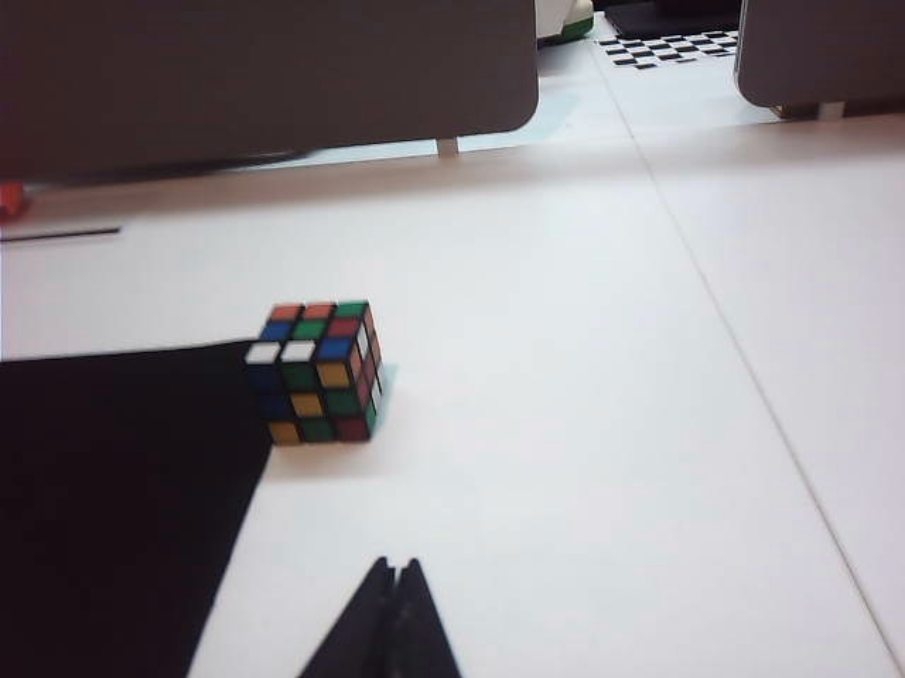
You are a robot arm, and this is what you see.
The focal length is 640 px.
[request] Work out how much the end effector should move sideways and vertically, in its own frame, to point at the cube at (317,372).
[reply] 6.9 cm to the left / 10.7 cm down.
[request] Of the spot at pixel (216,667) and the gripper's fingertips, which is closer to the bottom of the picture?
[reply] The spot at pixel (216,667).
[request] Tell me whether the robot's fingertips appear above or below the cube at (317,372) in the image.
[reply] Below.
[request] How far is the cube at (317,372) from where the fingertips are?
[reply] 24.5 cm.
